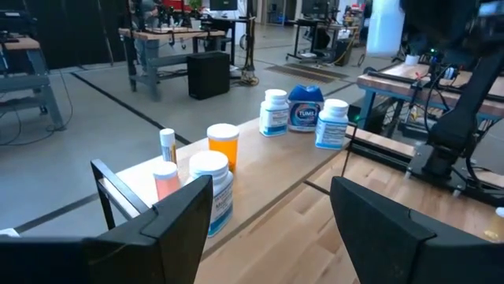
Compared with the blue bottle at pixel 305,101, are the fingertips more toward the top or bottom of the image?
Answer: Bottom.
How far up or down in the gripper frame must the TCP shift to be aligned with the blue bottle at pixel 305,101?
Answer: 3.5 cm down.
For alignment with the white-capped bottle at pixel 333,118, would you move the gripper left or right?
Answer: Right.
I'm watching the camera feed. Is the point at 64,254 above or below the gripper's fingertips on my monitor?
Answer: Below.
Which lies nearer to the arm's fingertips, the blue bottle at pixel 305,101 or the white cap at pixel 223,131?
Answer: The white cap.
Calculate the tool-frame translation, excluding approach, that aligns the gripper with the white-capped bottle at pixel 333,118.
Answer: 12.7 cm right; 5.4 cm down.
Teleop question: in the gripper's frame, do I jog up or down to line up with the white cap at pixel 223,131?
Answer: Down.
